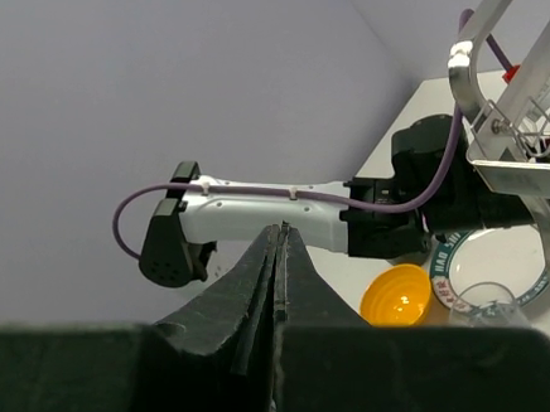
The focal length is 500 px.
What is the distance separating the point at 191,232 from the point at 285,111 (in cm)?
61.3

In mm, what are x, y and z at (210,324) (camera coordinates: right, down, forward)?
(-10, 18, 79)

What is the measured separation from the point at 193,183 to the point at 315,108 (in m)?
0.639

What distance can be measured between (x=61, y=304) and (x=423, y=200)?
717mm

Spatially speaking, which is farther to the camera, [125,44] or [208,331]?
[125,44]

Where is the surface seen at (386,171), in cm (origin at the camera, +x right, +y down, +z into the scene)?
(24.2, -7.4, 106.4)

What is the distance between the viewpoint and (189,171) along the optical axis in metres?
0.563

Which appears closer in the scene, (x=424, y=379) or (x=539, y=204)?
(x=424, y=379)

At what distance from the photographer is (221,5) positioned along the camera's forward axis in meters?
0.996

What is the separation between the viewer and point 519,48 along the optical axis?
36.72 inches

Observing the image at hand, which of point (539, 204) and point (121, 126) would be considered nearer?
point (539, 204)

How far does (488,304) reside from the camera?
675mm

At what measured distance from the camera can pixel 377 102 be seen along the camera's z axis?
3.941 feet

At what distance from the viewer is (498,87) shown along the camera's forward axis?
38.36 inches

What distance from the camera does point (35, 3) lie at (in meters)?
0.842

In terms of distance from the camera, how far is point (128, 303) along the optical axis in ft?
3.163

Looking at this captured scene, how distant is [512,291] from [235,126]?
61.8cm

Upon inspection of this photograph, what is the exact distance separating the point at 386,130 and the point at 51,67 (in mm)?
761

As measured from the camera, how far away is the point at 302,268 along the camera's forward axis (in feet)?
0.354

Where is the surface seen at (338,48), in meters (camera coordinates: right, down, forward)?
(0.150, -0.370, 1.138)

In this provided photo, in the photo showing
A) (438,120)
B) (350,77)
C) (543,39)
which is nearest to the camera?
(543,39)

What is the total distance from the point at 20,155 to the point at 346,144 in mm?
682

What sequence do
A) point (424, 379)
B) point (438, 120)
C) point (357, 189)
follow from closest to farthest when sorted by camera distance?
point (424, 379) < point (438, 120) < point (357, 189)
